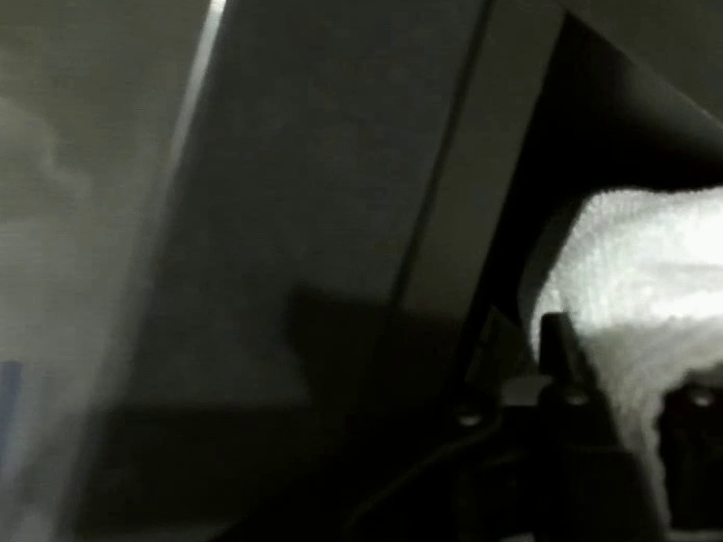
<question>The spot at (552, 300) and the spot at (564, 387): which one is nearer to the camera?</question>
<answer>The spot at (564, 387), I think.</answer>
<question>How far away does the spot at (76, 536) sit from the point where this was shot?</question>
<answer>9.3 cm or so.</answer>
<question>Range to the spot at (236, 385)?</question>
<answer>It's 10.1 cm away.</answer>
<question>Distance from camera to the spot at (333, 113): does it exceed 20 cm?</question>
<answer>No</answer>
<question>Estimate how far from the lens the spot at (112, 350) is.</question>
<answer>That's 9.3 cm.</answer>
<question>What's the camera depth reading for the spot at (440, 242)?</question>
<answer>Its depth is about 11.8 cm.</answer>
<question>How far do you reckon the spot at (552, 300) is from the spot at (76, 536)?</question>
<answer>My estimate is 10.5 cm.</answer>
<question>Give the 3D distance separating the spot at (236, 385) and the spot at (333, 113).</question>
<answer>I'd say 3.7 cm.</answer>
